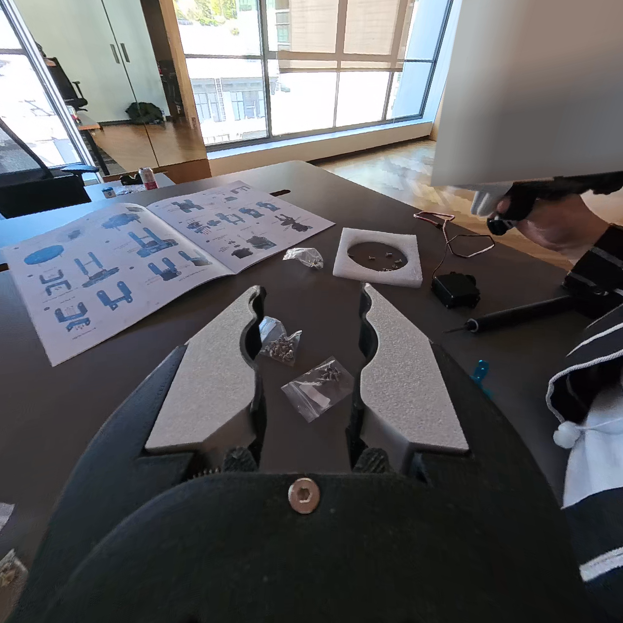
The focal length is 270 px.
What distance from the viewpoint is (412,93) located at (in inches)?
192.89

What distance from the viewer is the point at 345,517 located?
4.7cm

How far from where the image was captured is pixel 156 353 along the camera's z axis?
0.872 ft

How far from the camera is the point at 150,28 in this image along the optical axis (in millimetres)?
1987

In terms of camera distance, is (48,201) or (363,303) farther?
(48,201)

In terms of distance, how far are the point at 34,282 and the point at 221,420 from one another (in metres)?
0.422

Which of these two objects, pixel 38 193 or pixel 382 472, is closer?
pixel 382 472

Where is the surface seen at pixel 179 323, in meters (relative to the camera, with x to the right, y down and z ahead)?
(-0.146, 0.014, 0.294)

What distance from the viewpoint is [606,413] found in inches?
7.32

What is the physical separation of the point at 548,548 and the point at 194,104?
323.3 cm

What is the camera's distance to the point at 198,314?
305mm

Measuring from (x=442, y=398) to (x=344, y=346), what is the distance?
20.6 cm

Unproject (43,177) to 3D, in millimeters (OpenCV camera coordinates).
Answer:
(-1840, -921, 1838)

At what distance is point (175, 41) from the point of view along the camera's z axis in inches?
82.85

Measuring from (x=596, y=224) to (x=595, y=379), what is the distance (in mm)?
219

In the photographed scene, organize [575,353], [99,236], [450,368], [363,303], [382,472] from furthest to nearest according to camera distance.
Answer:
[99,236], [575,353], [363,303], [450,368], [382,472]

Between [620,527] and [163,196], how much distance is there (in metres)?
0.696

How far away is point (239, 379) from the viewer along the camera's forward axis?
0.080 m

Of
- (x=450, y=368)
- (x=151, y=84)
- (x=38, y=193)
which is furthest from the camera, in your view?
(x=151, y=84)

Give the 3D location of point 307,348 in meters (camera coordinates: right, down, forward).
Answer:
(-0.004, 0.038, 0.275)

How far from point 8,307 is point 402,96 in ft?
20.499

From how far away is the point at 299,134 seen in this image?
3918 mm

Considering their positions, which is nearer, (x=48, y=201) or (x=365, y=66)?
(x=48, y=201)
